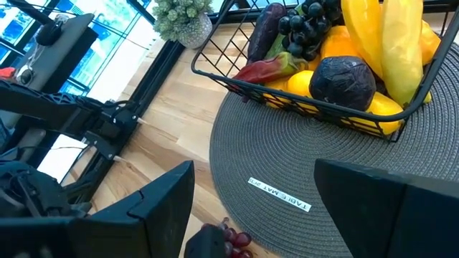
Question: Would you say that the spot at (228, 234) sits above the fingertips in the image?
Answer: no

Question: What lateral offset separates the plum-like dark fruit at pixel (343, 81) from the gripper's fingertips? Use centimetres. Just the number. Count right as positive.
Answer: +9.1

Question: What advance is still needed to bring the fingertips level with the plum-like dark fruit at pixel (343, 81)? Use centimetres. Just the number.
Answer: 12.2

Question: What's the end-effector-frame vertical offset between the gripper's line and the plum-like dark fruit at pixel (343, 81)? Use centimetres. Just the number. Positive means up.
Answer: +2.2

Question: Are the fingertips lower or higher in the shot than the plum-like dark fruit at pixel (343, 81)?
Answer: lower

